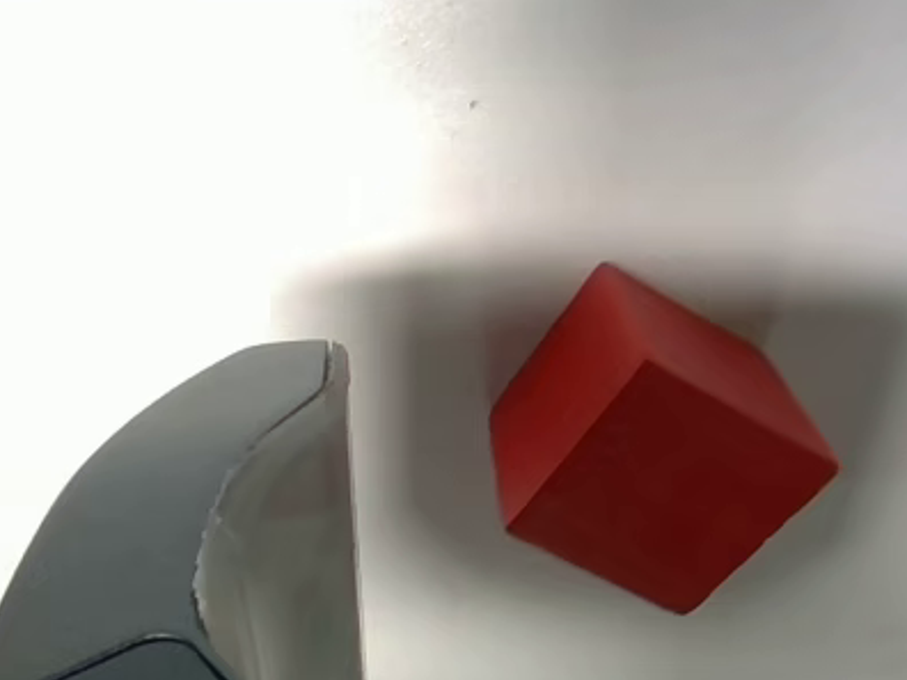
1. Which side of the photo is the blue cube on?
The right, but it's red, not blue.
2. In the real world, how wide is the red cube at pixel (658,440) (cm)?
5.5 cm
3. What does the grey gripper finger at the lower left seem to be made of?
Probably plastic
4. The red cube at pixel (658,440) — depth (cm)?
14.5 cm
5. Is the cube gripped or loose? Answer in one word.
Loose
